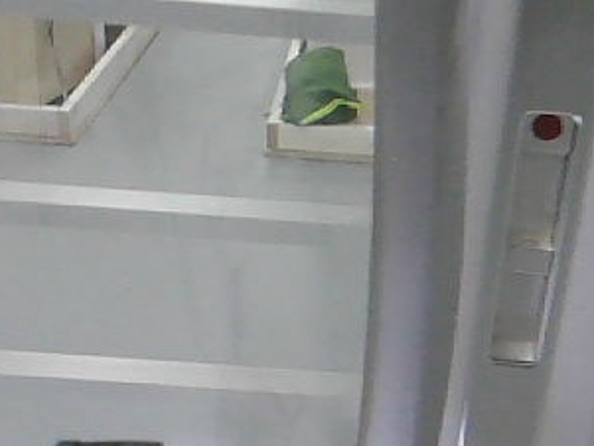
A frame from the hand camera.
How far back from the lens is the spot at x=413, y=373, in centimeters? about 26.7 centimetres
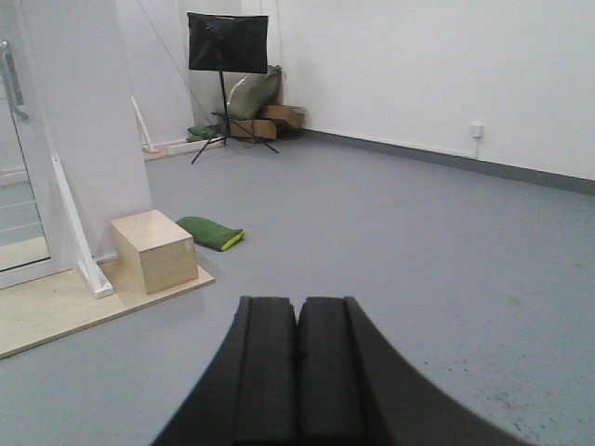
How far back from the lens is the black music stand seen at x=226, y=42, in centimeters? about 428.9 centimetres
